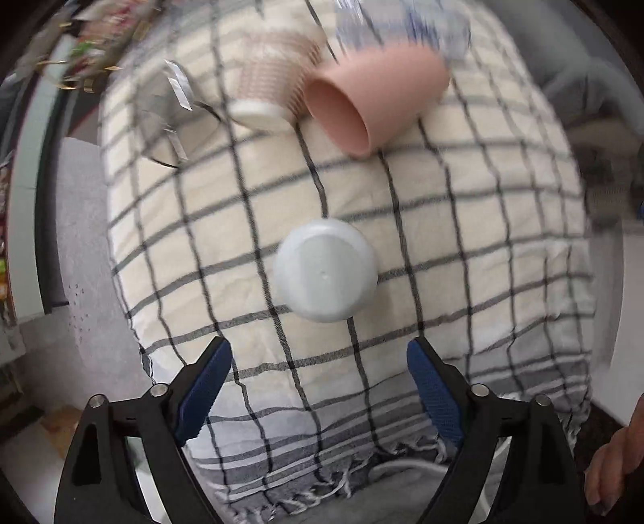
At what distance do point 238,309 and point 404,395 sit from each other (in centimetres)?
17.9

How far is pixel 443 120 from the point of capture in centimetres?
17.6

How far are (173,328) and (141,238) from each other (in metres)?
0.099

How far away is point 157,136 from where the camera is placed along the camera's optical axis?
19.0 centimetres

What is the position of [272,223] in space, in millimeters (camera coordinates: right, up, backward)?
(-38, 41, -197)

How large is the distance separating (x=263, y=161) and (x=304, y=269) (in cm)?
11.5

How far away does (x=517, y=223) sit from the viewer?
0.600ft

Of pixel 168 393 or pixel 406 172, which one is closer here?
pixel 168 393

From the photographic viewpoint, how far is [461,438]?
5.1cm

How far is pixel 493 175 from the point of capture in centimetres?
17.9

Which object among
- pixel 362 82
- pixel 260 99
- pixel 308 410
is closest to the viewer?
pixel 362 82

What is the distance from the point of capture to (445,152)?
0.180 metres

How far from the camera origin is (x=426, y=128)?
179 mm

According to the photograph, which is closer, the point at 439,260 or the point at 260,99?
the point at 260,99

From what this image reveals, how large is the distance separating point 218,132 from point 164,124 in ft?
0.222

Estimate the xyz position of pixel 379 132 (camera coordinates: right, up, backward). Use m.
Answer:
(0.039, 0.091, -0.138)

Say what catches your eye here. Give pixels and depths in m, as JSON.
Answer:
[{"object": "white cup", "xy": [326, 270], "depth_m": 0.135}, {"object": "checked cloth", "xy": [463, 226], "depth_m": 0.188}]

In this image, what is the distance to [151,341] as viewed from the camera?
22.0cm
